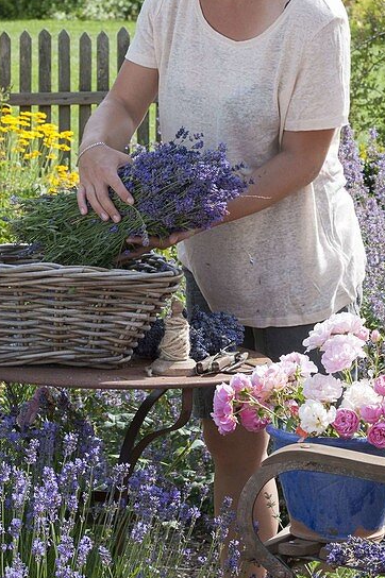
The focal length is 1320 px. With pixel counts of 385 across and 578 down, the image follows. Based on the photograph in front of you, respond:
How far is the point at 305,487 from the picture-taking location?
8.81ft

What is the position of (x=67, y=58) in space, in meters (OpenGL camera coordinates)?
(-1.07, 1.97, -11.45)

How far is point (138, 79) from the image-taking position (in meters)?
3.25

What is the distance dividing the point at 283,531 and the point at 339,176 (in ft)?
2.84

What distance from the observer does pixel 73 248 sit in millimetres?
2840

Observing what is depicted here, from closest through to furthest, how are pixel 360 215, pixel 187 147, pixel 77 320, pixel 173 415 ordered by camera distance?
1. pixel 77 320
2. pixel 187 147
3. pixel 173 415
4. pixel 360 215

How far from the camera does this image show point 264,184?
2.88 m

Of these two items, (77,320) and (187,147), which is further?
(187,147)

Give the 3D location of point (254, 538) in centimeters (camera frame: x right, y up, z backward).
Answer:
(13, -51, -268)

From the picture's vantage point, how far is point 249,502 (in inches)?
104

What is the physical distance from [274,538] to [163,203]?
0.74 m

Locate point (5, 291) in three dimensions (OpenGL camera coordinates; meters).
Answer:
(-0.39, -0.01, -2.73)

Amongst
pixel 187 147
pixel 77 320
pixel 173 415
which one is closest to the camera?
pixel 77 320

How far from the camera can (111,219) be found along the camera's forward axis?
2817 millimetres

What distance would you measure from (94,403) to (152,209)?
72.2 inches

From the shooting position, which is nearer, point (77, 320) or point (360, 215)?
point (77, 320)

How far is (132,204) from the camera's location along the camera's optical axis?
277 centimetres

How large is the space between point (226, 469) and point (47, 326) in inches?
27.0

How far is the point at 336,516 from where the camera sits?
2.69 meters

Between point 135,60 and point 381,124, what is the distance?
664 cm

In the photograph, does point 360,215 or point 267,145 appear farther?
point 360,215

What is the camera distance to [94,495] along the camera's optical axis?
3340 millimetres

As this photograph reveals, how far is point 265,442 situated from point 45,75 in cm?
854
